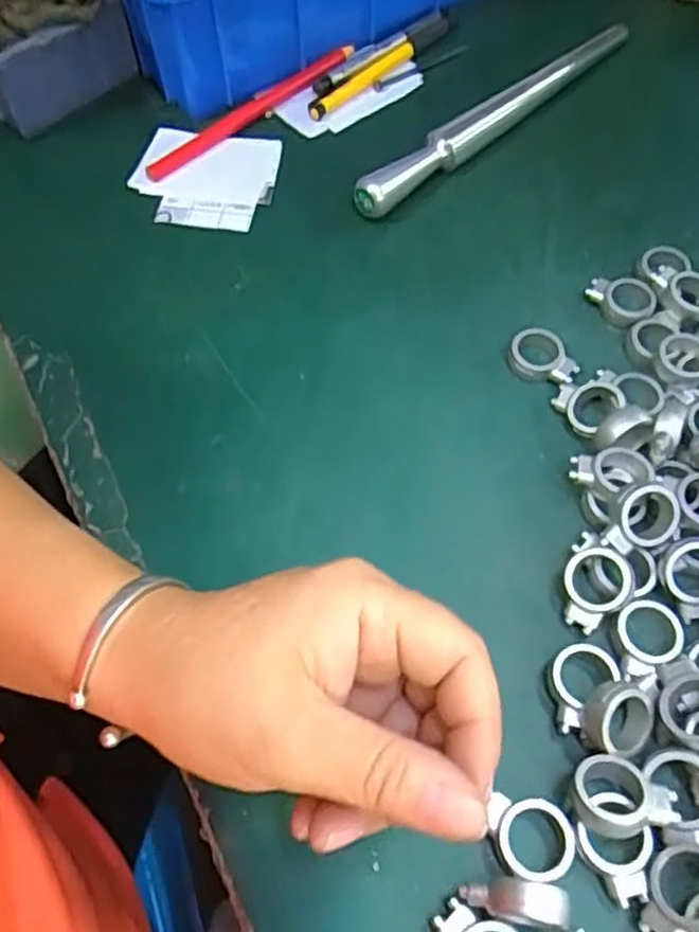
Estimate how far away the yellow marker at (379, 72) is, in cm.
46.1
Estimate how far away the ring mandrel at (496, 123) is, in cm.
43.0
